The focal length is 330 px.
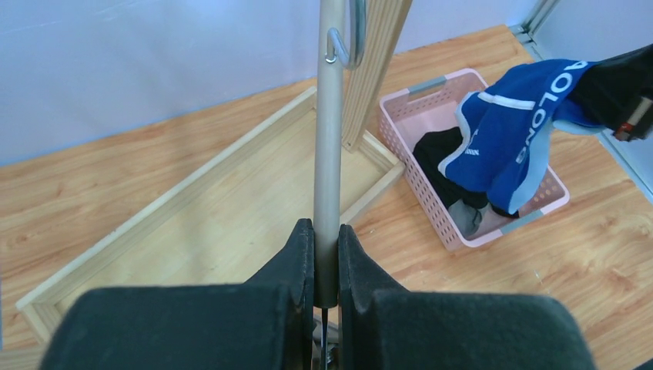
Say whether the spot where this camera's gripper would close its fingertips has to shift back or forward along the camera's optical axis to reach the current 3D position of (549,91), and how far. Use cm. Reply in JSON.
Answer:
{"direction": "forward", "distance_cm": 19.3}

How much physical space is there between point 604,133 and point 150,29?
89.1 centimetres

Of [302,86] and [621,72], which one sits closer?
[621,72]

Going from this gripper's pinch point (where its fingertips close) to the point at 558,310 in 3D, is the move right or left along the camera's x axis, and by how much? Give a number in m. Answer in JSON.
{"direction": "right", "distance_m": 0.024}

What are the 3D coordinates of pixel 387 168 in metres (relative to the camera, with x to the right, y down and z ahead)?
(0.098, -0.035, 0.591)

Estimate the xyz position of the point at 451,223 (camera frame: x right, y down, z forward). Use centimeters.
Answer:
(18.1, 5.3, 50.3)

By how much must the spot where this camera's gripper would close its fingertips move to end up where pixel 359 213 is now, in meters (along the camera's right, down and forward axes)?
(0.045, 0.022, 0.398)

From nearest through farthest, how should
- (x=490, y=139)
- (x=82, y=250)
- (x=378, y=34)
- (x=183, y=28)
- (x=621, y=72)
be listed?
(x=621, y=72), (x=378, y=34), (x=490, y=139), (x=183, y=28), (x=82, y=250)

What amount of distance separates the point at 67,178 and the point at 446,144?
66.7 cm

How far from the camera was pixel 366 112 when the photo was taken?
0.50 metres

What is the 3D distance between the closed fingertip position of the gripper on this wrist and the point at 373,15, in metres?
0.29

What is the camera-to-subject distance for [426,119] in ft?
2.21

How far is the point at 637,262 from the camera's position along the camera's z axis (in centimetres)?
57.7

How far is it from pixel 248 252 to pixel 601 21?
33.27 inches

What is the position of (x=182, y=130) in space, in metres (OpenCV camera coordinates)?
(-0.287, -0.111, 0.635)

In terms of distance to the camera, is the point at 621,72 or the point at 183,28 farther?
the point at 183,28

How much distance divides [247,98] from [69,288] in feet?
1.44

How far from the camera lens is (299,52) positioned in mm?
629

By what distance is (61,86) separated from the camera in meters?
0.50

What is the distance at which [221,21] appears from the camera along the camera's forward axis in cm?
50.9

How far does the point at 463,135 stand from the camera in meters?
0.47

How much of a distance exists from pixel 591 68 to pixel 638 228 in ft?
1.54

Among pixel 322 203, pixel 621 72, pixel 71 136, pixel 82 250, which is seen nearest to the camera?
pixel 322 203

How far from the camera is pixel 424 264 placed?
557mm

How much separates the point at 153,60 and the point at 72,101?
5.85 inches

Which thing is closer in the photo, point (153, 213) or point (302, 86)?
point (153, 213)

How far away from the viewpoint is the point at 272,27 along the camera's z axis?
557 millimetres
